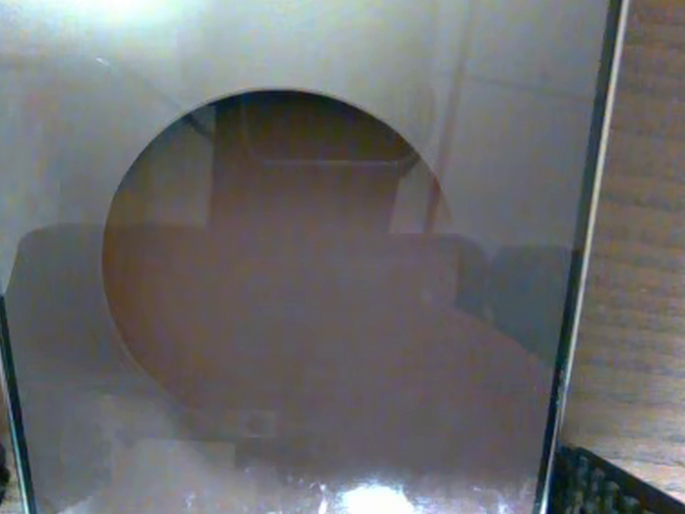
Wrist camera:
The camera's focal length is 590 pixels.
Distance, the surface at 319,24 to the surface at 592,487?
0.076 meters
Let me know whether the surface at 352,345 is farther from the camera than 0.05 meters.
Yes
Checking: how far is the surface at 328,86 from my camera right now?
0.078 meters
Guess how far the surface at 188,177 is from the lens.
0.080 meters
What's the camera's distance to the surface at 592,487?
0.090 meters
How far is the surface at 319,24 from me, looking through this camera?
0.076 meters
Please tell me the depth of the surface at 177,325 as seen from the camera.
0.085 meters
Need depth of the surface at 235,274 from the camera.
0.084 meters
